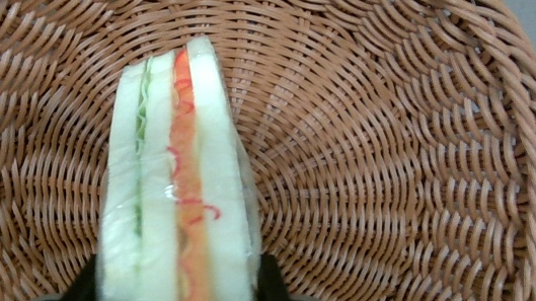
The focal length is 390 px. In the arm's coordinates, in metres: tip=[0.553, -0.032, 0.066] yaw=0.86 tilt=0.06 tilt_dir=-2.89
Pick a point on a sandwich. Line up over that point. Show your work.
Sandwich: pixel (175, 232)
Spot straight below the gripper: (185, 272)
Offset right in the picture ≈ 0.001 m
Offset up in the picture ≈ 0.029 m
Picture right, in the arm's axes = (cos(yaw), sin(yaw)) = (cos(0.86), sin(0.86)) = (0.652, 0.758)
Picture up, in the arm's axes = (-sin(yaw), cos(yaw)) = (-0.758, 0.652)
Move = offset right × picture right + offset up × picture up = 0.001 × (0.652, 0.758) + 0.029 × (-0.758, 0.652) = (-0.021, 0.020) m
Goal = tip + move = (0.553, -0.032) + (-0.021, 0.020) = (0.532, -0.012) m
Distance to move = √((-0.021)² + 0.020²) = 0.029 m
Lined up before moving (within 0.02 m)? 0.029 ≥ 0.02, so no
